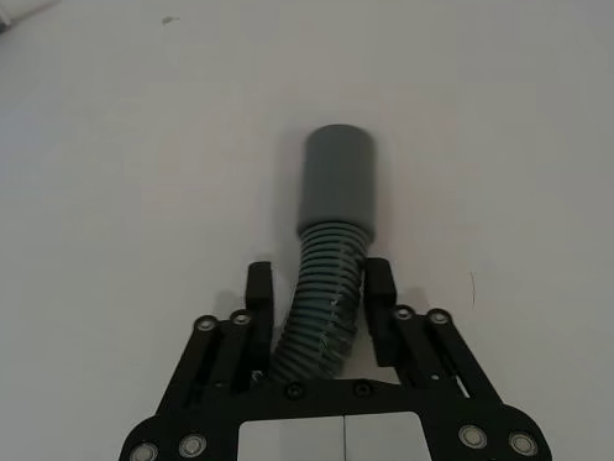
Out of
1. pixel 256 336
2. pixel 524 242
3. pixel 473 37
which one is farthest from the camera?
pixel 473 37

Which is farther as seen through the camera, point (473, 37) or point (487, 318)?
point (473, 37)

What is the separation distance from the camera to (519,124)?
203 millimetres

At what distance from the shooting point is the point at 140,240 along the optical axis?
204 mm

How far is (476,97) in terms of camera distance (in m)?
0.210

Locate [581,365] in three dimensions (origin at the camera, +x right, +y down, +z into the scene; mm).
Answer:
(94, 46, 168)

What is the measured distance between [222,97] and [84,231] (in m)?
0.087

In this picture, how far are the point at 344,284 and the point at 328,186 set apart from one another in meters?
0.038

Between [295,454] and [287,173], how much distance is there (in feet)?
0.417

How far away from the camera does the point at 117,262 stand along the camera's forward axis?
0.202 m

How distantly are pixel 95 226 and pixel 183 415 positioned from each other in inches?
4.87

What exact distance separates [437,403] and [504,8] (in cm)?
19.2

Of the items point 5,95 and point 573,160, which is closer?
point 573,160

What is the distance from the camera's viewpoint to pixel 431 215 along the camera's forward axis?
0.193 meters

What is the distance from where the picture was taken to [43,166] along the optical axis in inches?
8.82

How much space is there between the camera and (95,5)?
0.259 meters

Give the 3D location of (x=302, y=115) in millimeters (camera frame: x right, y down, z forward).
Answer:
(-2, -52, 217)

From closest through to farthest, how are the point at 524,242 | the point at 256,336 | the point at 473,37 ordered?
the point at 256,336, the point at 524,242, the point at 473,37

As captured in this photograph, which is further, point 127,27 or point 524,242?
point 127,27

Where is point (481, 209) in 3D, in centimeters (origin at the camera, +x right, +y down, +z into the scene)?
(6.8, -0.8, 19.2)

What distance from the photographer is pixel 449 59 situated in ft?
0.718

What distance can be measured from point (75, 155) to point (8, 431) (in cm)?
12.0

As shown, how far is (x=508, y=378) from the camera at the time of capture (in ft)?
0.556
